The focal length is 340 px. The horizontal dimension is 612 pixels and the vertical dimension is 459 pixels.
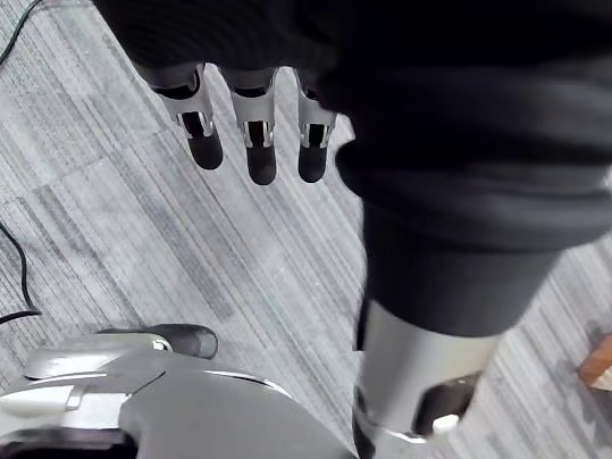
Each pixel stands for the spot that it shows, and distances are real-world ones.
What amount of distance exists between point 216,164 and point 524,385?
2.604 ft

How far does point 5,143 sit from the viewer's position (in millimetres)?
531

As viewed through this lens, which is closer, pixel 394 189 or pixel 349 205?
pixel 394 189

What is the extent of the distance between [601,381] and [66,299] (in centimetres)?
103.5

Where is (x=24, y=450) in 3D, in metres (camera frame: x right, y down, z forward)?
(-0.155, 0.122, 0.200)

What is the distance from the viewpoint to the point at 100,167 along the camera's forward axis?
0.56m

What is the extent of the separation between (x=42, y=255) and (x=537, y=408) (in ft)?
3.09

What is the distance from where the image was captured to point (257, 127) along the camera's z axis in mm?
175

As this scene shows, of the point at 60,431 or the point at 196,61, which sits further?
the point at 60,431

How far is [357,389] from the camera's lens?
109 mm

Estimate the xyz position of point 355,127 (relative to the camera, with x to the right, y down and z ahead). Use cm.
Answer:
(1.0, -2.0, 6.7)

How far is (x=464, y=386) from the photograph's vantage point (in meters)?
0.09

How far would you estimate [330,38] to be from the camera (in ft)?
0.20

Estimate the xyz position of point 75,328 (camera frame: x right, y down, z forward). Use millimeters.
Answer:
(-337, 146, 533)

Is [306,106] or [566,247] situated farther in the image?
[306,106]

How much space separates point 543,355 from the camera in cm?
70.5

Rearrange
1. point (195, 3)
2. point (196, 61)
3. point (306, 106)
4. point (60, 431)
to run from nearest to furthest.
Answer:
1. point (195, 3)
2. point (196, 61)
3. point (306, 106)
4. point (60, 431)

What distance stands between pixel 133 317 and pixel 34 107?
350mm

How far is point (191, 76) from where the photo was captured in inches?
4.62

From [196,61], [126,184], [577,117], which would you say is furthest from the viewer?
[126,184]

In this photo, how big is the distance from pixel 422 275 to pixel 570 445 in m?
0.94

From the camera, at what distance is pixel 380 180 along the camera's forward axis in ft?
0.21

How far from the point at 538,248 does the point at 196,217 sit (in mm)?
563
